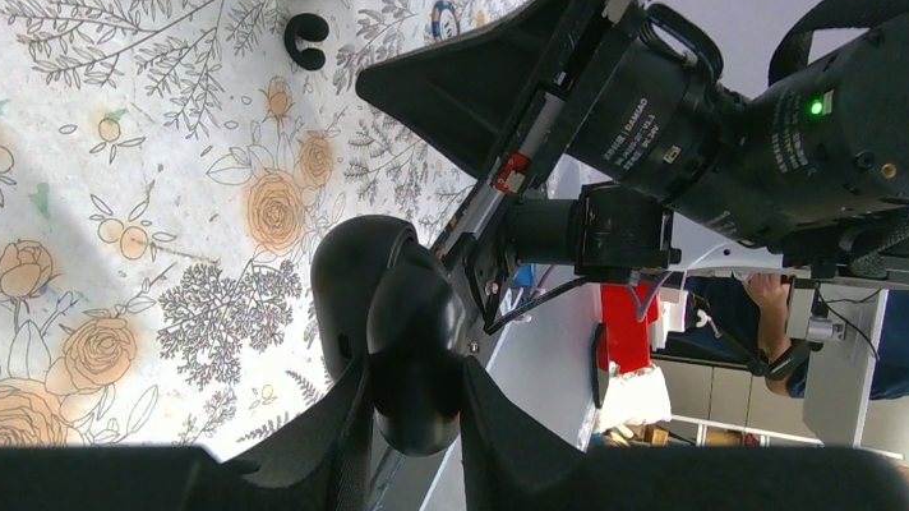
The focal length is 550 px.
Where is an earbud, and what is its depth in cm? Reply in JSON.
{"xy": [308, 27], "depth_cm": 27.2}
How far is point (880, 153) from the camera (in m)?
0.163
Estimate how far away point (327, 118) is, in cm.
30.4
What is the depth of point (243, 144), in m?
0.253
